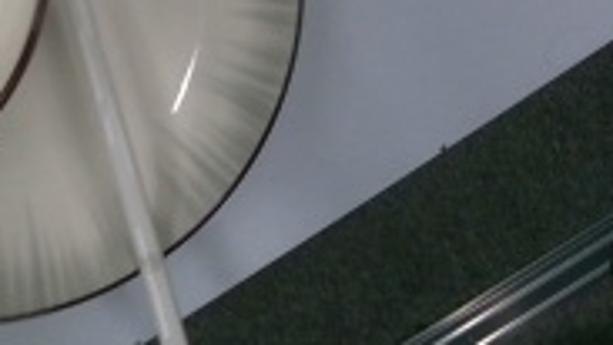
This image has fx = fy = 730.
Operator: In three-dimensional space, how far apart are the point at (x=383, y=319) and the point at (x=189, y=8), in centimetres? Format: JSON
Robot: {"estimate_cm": 95.3}
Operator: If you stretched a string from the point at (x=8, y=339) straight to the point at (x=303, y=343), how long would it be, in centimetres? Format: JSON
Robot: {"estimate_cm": 87.4}
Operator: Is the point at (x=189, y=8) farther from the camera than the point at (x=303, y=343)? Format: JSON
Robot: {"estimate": false}
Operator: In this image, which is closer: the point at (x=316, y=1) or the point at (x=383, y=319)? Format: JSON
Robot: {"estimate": "point at (x=316, y=1)"}
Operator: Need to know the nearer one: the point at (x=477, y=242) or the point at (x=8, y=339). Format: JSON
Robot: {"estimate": "point at (x=8, y=339)"}
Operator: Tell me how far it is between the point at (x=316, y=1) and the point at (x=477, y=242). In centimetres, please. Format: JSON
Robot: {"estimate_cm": 93.7}
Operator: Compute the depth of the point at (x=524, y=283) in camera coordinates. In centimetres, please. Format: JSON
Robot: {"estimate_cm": 116.4}
